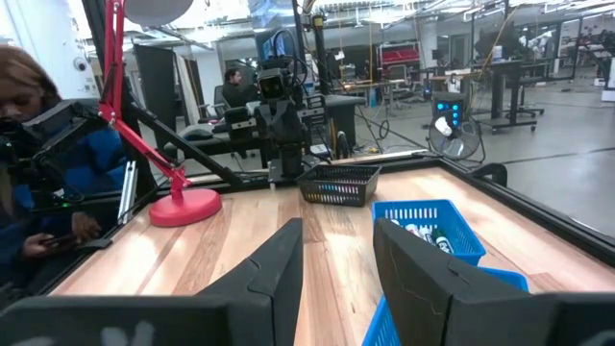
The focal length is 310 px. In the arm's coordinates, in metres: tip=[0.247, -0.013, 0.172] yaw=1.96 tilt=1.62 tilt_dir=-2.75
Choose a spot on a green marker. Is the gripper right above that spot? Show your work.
Green marker: at (438, 235)
Where the gripper would land: below the image
Offset right in the image ~ 0.161 m
Offset up in the image ~ 0.295 m
Image right, in the arm's axes = (cos(yaw), sin(yaw)) = (cos(1.96), sin(1.96)) = (-0.379, 0.925)
Image up, in the arm's axes = (-sin(yaw), cos(yaw)) = (-0.925, -0.379)
Move = offset right * image right + offset up * image up = 0.161 * (-0.379, 0.925) + 0.295 * (-0.925, -0.379) = (-0.334, 0.037) m
Goal = tip + move = (0.247, -0.013) + (-0.334, 0.037) = (-0.087, 0.024) m
Distance to move = sqrt((-0.334)**2 + 0.037**2) = 0.336 m
Lined up (within 0.02 m)? 0.336 >= 0.02, so no
